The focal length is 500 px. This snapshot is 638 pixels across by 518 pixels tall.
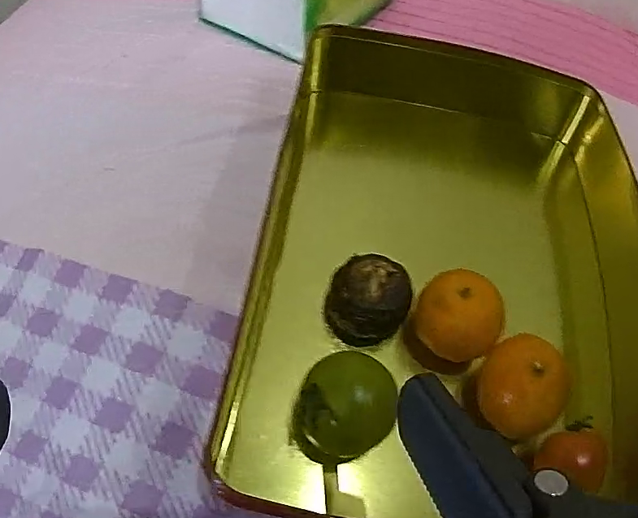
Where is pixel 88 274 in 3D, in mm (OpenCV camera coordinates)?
(-103, 8, 209)

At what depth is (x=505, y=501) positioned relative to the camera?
7.2 cm

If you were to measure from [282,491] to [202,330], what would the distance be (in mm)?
74

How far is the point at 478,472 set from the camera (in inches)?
3.15

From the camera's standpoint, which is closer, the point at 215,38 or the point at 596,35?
the point at 215,38

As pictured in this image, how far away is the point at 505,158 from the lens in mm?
277

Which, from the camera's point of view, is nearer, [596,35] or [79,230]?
[79,230]

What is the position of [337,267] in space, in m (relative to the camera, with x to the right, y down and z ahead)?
(0.009, 0.004, 0.227)

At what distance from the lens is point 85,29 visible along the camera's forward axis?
12.56 inches

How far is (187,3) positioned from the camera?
344 millimetres

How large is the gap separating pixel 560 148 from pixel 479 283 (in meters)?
0.15

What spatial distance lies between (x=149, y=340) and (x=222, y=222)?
0.221 ft

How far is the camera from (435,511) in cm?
17.3

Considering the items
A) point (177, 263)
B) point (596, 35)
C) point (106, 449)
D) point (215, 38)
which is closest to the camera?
point (106, 449)

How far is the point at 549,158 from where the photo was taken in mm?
282

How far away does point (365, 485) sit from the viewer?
0.581 feet

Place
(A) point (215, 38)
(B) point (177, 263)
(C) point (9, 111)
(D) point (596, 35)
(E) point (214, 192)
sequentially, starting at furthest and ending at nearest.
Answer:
(D) point (596, 35) > (A) point (215, 38) > (C) point (9, 111) > (E) point (214, 192) > (B) point (177, 263)

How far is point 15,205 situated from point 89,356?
102 mm

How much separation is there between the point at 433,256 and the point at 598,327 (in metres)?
0.10

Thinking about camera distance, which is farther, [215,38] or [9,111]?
[215,38]

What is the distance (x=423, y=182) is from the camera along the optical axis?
260 mm

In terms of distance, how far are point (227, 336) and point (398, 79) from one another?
0.18 metres

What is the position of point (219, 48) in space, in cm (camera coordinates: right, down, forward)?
(-6.2, -14.2, 31.1)
